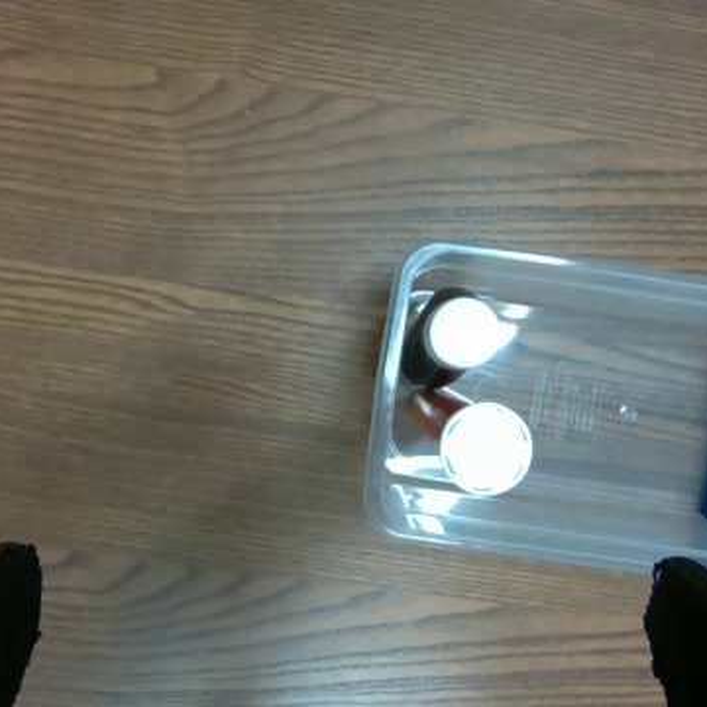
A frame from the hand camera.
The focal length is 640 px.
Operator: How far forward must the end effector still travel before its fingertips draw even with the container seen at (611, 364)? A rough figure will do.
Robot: 27 cm
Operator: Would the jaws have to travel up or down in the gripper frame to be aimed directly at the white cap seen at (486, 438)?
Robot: Down
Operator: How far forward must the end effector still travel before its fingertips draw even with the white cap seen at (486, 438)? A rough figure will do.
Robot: 13 cm
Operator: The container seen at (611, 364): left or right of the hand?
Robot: Right
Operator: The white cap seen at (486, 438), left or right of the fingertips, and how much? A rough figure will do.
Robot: Right 5 cm
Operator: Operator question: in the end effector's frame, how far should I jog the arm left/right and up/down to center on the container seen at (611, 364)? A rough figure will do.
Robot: Right 16 cm; down 10 cm
